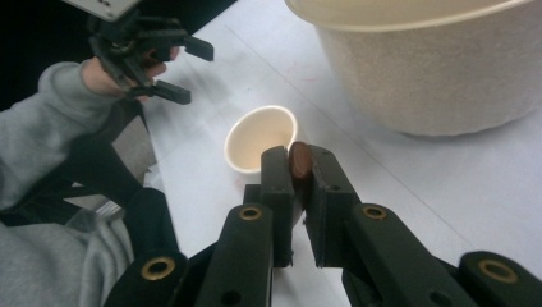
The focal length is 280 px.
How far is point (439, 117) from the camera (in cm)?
18.4
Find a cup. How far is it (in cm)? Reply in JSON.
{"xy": [262, 137], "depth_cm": 24.9}
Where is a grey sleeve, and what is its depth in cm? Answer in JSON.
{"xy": [58, 120], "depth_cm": 39.7}
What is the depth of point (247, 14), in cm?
47.7
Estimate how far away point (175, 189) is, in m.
0.331
